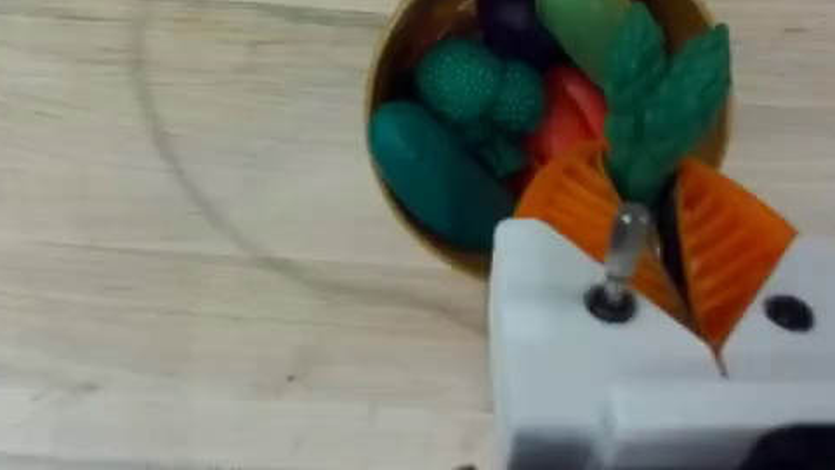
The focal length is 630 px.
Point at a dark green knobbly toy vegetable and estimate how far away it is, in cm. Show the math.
Pixel: (481, 91)
Edge pixels: (438, 44), (524, 133)
Size in pixels = √((524 − 438)² + (133 − 44)²) = 124 px
Physical size ≈ 5.1 cm
Distance from the camera = focal length × physical size ÷ size in pixels = 630 × 5.1 ÷ 124 = 25.9 cm
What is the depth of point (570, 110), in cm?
27.8
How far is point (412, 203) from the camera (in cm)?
23.9
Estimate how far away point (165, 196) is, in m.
0.34
